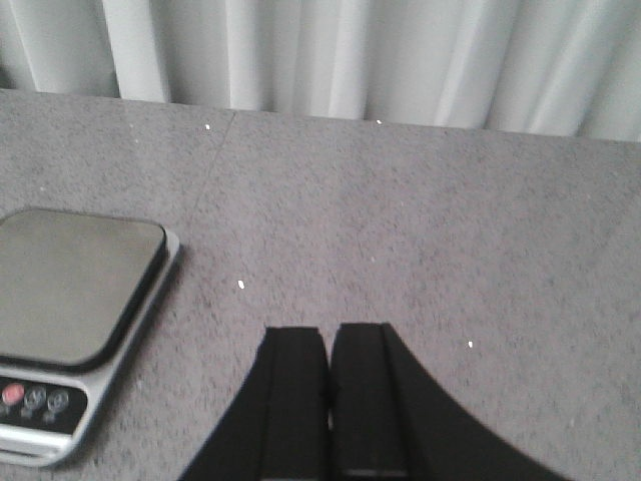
In the depth comparison of the spot at (355, 452) and the spot at (474, 251), the closer one is the spot at (355, 452).
Looking through the camera, the spot at (431, 395) is about 81 mm away.
The scene depth at the spot at (573, 257) is 461 mm.
Of the spot at (293, 441) and the spot at (39, 115), the one sitting further away is the spot at (39, 115).
Between the spot at (573, 257) and the spot at (431, 395), the distance is 438 mm.
The vector from the spot at (293, 441) to the spot at (480, 447) has a length of 26 mm.
The spot at (39, 115) and the spot at (355, 452) are 635 mm apart.
In camera coordinates, the spot at (480, 447) has a depth of 68 mm.
